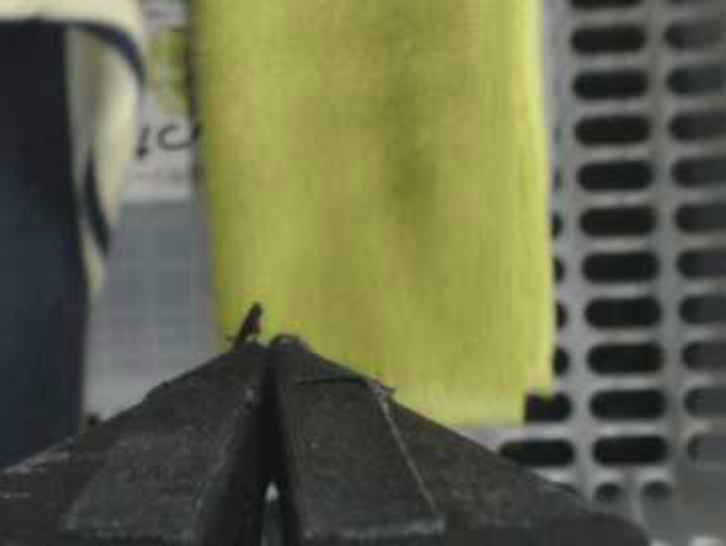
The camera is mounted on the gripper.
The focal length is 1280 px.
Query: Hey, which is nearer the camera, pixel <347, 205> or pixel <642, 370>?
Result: Pixel <347, 205> is nearer.
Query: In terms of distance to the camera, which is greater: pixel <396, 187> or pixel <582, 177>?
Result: My answer is pixel <582, 177>.
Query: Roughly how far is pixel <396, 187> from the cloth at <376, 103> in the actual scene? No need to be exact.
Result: About 20 mm, straight-line.
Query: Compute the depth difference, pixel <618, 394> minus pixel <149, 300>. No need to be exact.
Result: Around 78 mm deeper.
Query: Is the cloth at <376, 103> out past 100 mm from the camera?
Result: Yes
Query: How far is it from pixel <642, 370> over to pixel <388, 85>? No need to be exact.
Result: I'd say 149 mm.
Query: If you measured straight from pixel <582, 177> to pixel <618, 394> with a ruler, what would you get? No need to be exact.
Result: It comes to 67 mm.
